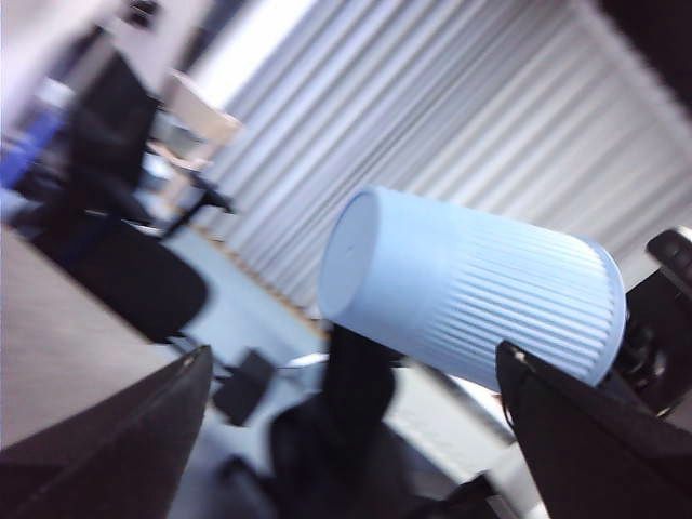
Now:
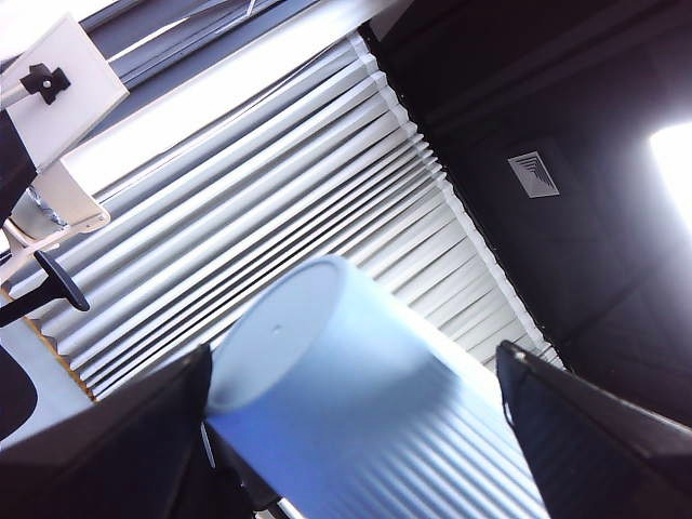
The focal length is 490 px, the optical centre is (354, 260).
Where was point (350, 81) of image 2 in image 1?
out of view
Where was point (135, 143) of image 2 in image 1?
[242, 45]
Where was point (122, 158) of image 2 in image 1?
[234, 64]
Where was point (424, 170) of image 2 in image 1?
out of view
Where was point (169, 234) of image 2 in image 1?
[292, 130]
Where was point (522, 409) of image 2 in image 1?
on the gripper
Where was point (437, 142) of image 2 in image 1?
out of view
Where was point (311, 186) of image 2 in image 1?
[421, 47]
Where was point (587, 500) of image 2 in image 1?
on the gripper
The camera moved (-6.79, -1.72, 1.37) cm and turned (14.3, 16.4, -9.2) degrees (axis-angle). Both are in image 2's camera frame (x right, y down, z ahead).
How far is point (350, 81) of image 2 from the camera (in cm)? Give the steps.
Same point in image 1: out of view, so can't triangulate
Depth by eye: about 302.8 cm
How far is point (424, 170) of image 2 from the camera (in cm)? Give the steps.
Same point in image 1: out of view, so can't triangulate
Depth by eye: about 332.6 cm
